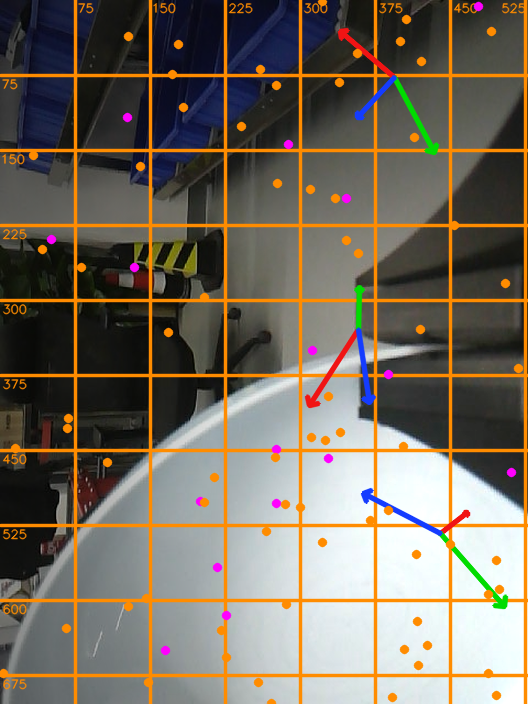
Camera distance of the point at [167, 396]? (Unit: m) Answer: 2.337
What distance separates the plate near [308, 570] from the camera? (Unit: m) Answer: 0.154
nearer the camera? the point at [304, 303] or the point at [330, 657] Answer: point at [330, 657]
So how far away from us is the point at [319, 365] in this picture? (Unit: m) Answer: 0.112
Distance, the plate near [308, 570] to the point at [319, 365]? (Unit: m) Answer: 0.072
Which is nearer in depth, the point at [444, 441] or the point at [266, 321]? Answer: point at [444, 441]
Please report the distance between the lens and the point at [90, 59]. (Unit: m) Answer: 1.481
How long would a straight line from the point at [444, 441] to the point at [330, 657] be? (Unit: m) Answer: 0.107
